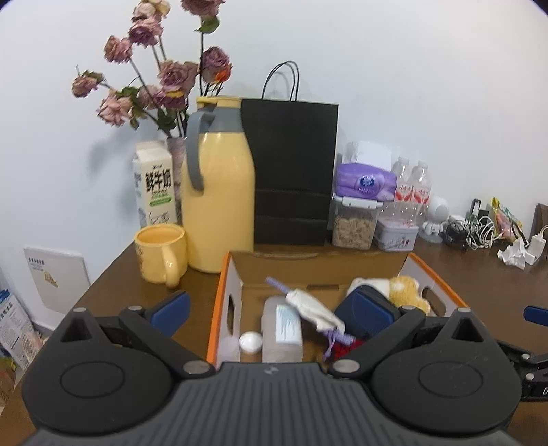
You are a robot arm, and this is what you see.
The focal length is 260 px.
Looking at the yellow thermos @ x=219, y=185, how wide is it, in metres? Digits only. 0.132
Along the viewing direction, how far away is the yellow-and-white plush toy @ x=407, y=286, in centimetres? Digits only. 33.6
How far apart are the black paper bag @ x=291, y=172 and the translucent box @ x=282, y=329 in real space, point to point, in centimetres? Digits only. 37.4
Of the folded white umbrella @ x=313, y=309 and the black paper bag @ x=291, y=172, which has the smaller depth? folded white umbrella
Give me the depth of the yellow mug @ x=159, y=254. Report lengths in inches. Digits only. 15.3
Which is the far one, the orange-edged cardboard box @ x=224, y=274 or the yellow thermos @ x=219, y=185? yellow thermos
